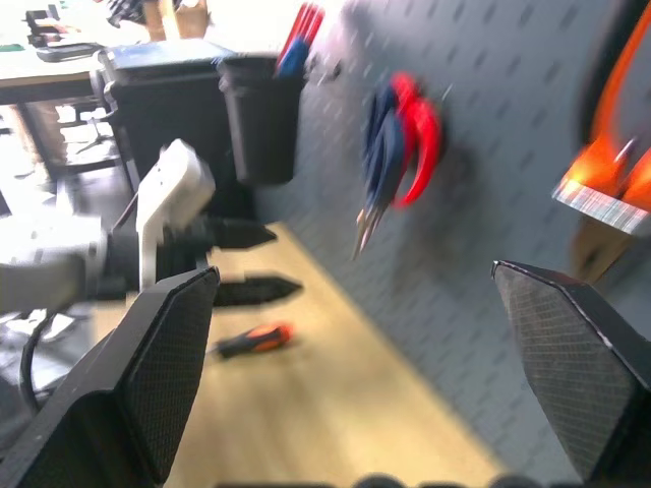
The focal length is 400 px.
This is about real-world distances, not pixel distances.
The estimated distance from the spot at pixel (x=83, y=269) to the spot at pixel (x=614, y=407) is 11.1 inches.
The spot at pixel (x=377, y=100) has a depth from the camera of 11.8 inches.
Measured in 3D, the distance from the spot at pixel (x=377, y=100) to the spot at pixel (x=48, y=261) is 9.8 inches.
Along the camera's viewing axis, the spot at pixel (x=48, y=261) is 9.8 inches out.
Along the camera's viewing axis, the spot at pixel (x=614, y=407) is 2.5 inches out.
Seen from the camera, the spot at pixel (x=380, y=107) lies at a depth of 11.6 inches.
